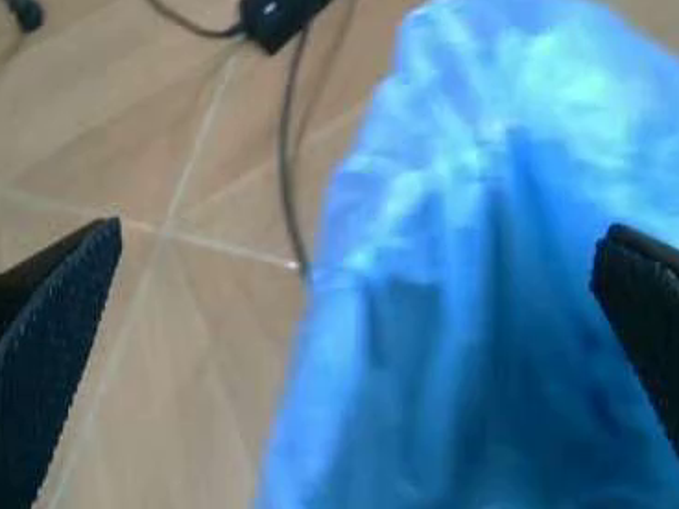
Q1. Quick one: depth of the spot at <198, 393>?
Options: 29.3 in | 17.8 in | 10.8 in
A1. 17.8 in

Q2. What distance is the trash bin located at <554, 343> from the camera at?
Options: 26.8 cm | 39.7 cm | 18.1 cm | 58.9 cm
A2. 26.8 cm

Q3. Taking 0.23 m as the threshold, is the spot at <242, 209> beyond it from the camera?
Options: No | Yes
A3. Yes

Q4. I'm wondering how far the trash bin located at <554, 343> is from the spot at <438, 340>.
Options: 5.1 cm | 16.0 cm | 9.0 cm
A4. 5.1 cm

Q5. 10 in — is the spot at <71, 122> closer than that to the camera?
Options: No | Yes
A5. No

